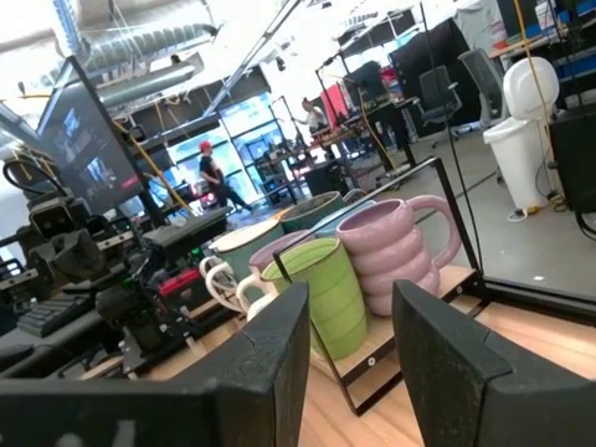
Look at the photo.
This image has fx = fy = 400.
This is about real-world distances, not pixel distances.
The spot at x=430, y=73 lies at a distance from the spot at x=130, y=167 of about 4.21 m.
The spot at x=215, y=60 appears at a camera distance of 5.14 m.
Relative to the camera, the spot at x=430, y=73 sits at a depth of 4.45 m.
